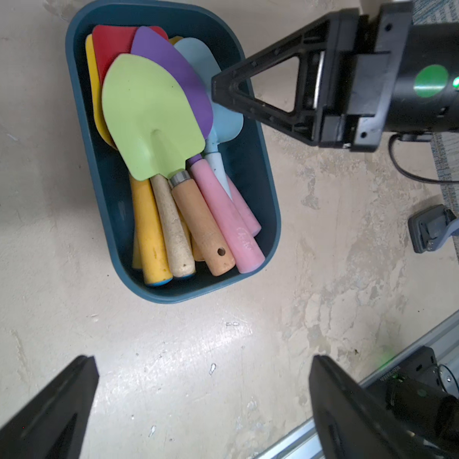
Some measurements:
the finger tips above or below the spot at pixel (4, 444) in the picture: Above.
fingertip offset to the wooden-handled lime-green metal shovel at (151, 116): Left 46 mm, up 65 mm and forward 173 mm.
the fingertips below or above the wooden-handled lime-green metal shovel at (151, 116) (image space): Below.
